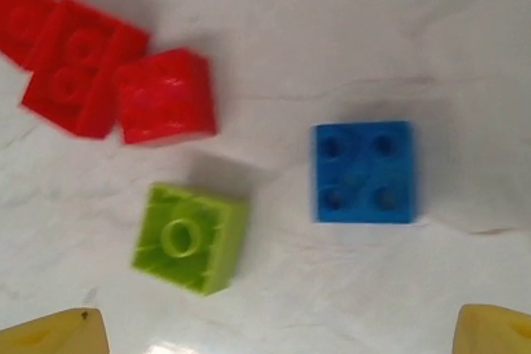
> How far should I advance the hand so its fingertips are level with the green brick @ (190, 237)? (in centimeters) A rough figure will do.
9
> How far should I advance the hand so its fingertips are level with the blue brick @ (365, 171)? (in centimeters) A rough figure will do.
8
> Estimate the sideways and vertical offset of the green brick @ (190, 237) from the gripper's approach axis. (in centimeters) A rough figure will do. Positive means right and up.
-3, -5
